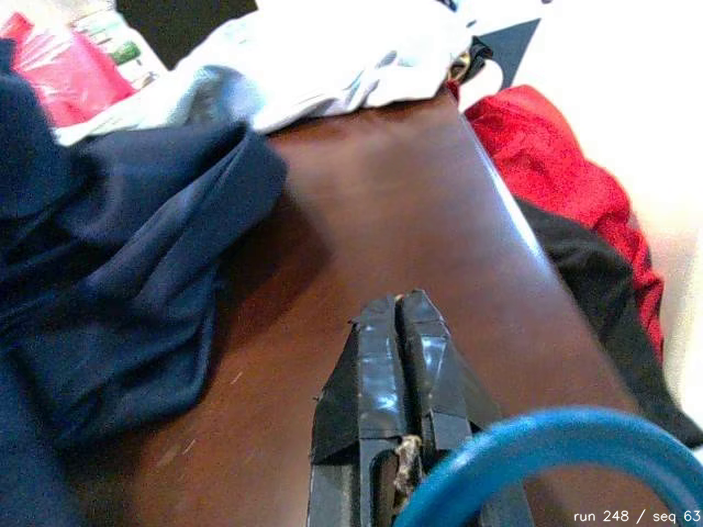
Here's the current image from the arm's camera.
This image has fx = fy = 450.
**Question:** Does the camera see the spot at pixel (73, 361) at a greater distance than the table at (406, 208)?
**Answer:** no

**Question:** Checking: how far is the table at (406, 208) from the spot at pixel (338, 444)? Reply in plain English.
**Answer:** The distance is about 6.8 in.

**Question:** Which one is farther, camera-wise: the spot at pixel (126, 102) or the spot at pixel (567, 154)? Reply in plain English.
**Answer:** It would be the spot at pixel (126, 102).

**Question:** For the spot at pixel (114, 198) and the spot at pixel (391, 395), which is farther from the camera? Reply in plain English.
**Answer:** The more distant is the spot at pixel (114, 198).

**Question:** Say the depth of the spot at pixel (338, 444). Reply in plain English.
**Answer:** I'd say 2.5 in.

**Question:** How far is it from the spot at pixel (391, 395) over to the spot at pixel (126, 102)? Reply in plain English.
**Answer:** Just about 14.8 in.

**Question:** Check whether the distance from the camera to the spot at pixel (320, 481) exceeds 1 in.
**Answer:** yes

